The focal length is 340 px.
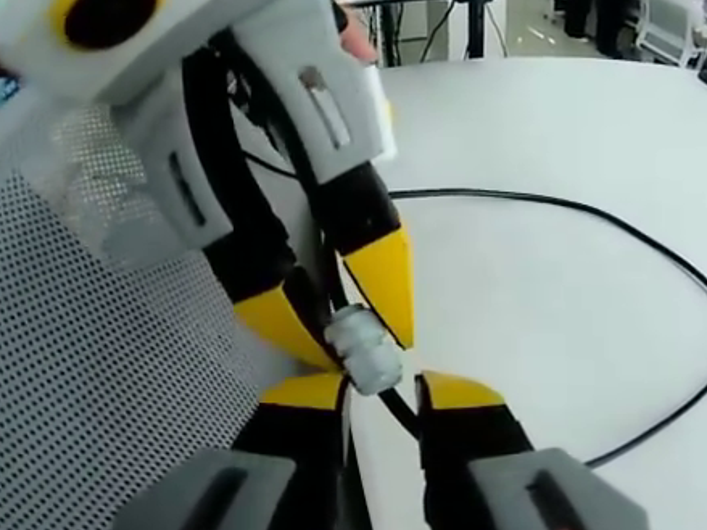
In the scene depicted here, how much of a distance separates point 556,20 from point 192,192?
189.81 inches

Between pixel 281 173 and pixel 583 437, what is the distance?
33.3 centimetres

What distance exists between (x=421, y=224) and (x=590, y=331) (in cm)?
16.5

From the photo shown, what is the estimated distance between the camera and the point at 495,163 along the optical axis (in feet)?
1.053

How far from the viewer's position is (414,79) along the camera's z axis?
0.463m

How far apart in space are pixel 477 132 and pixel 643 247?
0.748 feet

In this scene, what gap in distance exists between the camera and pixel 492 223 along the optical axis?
27.5 centimetres

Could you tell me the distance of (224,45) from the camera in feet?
0.259

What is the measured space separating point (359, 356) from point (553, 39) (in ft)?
13.171

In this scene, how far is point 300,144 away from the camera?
0.296 ft

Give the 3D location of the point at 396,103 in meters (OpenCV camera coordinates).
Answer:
(0.056, -0.216, 0.419)

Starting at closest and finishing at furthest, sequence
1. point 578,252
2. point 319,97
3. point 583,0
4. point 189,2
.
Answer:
1. point 189,2
2. point 319,97
3. point 578,252
4. point 583,0

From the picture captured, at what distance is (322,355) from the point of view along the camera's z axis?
0.121m

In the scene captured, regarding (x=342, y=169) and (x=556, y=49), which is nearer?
(x=342, y=169)

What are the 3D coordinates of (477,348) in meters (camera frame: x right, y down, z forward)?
(0.082, 0.058, 0.214)

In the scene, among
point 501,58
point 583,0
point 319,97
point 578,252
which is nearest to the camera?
point 319,97

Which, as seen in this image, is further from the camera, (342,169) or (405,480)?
(405,480)

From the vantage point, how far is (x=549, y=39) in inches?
100.68

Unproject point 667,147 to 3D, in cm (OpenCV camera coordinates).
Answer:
(43.7, -15.1, 30.1)

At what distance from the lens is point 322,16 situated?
0.236ft

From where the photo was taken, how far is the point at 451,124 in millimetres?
372

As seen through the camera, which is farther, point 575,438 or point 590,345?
point 590,345

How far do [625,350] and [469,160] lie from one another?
0.241 metres
